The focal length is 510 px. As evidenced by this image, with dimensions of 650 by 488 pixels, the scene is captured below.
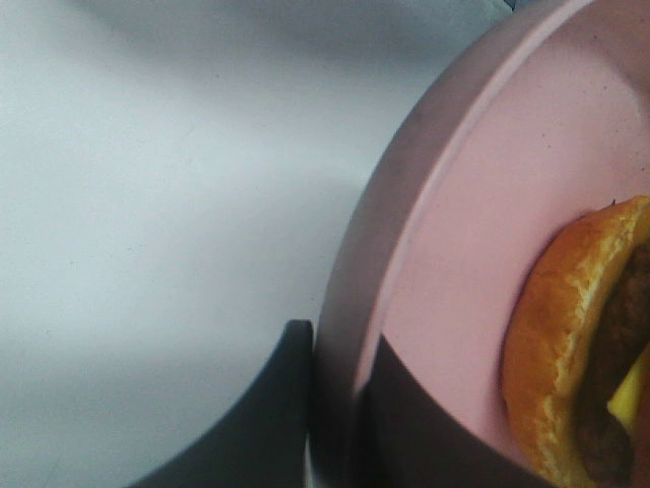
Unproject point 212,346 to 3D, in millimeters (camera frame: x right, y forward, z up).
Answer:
(-58, 263, -63)

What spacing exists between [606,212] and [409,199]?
10.1 cm

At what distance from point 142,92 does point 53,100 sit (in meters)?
0.038

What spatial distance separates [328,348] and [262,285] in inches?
7.49

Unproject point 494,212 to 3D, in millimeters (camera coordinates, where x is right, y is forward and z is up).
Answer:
(48, 144, 3)

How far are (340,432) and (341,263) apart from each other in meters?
0.030

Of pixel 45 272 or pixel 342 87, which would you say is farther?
pixel 342 87

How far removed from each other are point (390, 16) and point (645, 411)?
0.276 metres

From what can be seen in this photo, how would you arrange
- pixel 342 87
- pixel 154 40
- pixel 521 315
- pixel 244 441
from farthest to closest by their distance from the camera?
pixel 342 87
pixel 154 40
pixel 521 315
pixel 244 441

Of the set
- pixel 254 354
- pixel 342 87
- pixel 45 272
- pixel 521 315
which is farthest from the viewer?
pixel 342 87

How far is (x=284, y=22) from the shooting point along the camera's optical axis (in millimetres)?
285

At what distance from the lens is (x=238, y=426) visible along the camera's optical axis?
0.243ft

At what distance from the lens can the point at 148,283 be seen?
0.242 m

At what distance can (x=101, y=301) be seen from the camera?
23.0 centimetres

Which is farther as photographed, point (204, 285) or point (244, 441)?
point (204, 285)

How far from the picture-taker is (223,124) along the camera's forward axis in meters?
0.264

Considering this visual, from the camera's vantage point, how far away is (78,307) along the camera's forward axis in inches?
8.83

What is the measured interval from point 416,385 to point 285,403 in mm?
23

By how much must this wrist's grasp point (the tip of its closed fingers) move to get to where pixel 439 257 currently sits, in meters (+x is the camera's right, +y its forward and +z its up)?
(0.030, 0.015, 0.022)

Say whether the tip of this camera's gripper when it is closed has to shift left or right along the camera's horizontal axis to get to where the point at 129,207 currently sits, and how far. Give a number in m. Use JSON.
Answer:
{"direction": "left", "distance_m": 0.091}

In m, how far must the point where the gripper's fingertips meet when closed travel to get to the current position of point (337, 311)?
0.031

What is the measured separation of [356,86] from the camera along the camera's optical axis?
0.318 meters

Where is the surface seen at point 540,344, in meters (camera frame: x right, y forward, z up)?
(0.063, 0.150, -0.035)

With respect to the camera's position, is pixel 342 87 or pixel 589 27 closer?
pixel 589 27

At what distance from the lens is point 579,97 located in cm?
14.7

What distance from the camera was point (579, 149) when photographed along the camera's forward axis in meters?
0.154

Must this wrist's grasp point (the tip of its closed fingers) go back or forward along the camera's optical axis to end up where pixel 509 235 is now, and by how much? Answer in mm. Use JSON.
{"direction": "forward", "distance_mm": 30}
